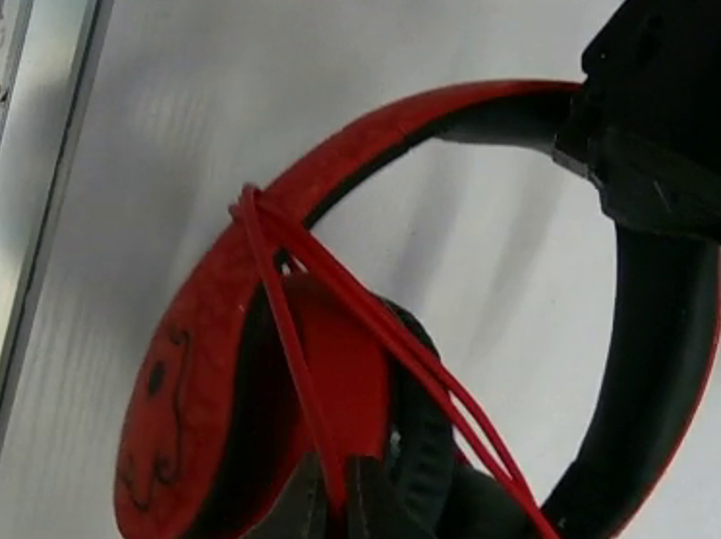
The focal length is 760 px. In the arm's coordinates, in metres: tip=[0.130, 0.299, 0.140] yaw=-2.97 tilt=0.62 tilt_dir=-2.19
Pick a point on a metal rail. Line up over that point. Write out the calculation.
Metal rail: at (8, 198)
Going straight down, the gripper lands at: (281, 380)
Error right in the picture ~ -0.043 m
Error up in the picture ~ 0.017 m
Picture right, in the arm's axes = (cos(yaw), sin(yaw)) = (cos(-2.97), sin(-2.97)) = (-0.985, -0.171)
Picture up, in the arm's axes = (-sin(yaw), cos(yaw)) = (0.171, -0.985)
Move = error right * picture right + error up * picture up = -0.043 * (-0.985, -0.171) + 0.017 * (0.171, -0.985) = (0.045, -0.009) m
Goal = tip + move = (0.130, 0.299) + (0.045, -0.009) = (0.175, 0.290) m
Distance to move = sqrt(0.045**2 + (-0.009)**2) = 0.046 m
Already lined up (within 0.02 m)? 0.046 >= 0.02, so no
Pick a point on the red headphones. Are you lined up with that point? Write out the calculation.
Red headphones: at (223, 397)
Going straight down, the gripper lands at: (281, 380)
Error right in the picture ~ -0.014 m
Error up in the picture ~ -0.001 m
Picture right, in the arm's axes = (cos(yaw), sin(yaw)) = (cos(-2.97), sin(-2.97)) = (-0.985, -0.171)
Picture up, in the arm's axes = (-sin(yaw), cos(yaw)) = (0.171, -0.985)
Move = error right * picture right + error up * picture up = -0.014 * (-0.985, -0.171) + (-0.001) * (0.171, -0.985) = (0.014, 0.003) m
Goal = tip + move = (0.130, 0.299) + (0.014, 0.003) = (0.144, 0.302) m
Distance to move = sqrt(0.014**2 + 0.003**2) = 0.014 m
Lined up (within 0.02 m)? 0.014 < 0.02, so yes
